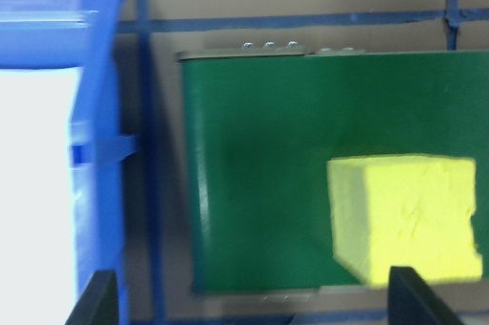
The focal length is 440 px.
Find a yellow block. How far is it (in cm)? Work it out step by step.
Location: (406, 218)
Edges: (331, 224), (473, 214)
Size in pixels = sqrt((473 - 331)**2 + (224 - 214)**2) = 142 px
True size ~ 7.9 cm
Distance from the camera = focal length * true size / size in pixels = 440 * 7.9 / 142 = 24.5 cm
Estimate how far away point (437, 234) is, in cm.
23.7
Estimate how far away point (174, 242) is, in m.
0.352
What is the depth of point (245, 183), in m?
0.281
